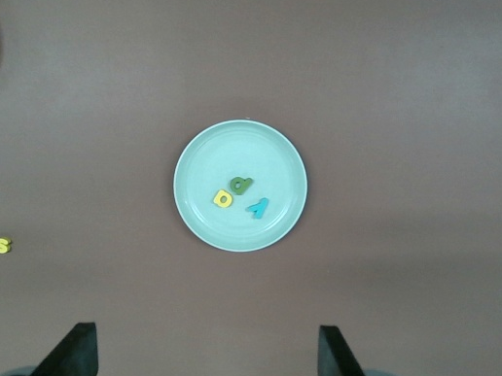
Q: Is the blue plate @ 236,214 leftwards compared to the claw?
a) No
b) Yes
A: a
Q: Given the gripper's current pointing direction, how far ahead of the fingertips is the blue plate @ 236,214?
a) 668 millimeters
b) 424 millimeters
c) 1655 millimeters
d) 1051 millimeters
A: b
